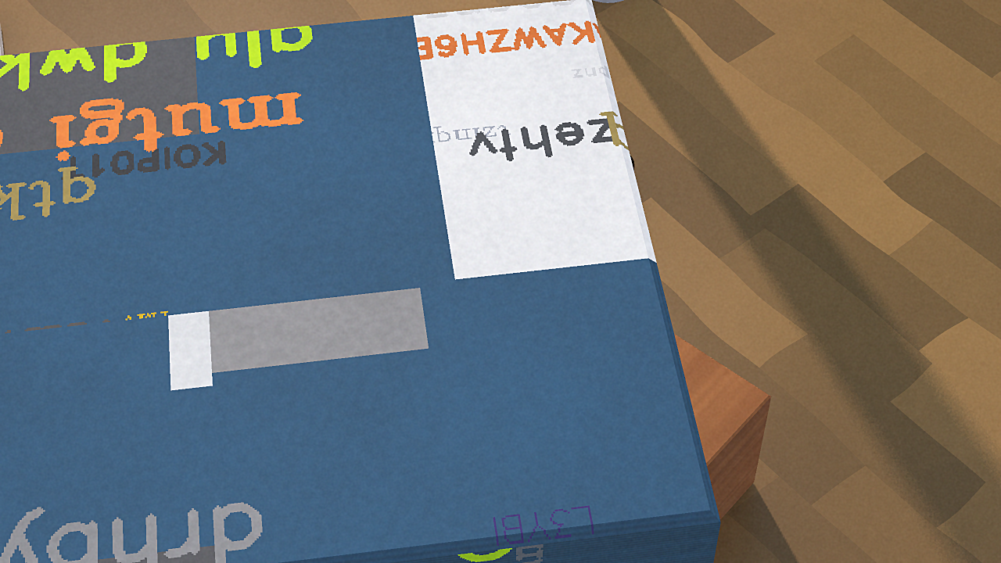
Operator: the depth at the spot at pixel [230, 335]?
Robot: About 6.4 in.
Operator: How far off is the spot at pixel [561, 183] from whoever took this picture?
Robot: 6.8 in from the camera.
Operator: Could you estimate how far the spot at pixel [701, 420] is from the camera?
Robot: It's 12.2 in away.
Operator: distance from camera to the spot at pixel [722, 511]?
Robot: It's about 12.9 in away.
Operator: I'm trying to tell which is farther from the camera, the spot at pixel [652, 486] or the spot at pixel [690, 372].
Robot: The spot at pixel [690, 372] is further.
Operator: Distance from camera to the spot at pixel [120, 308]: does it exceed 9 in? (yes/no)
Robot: No.
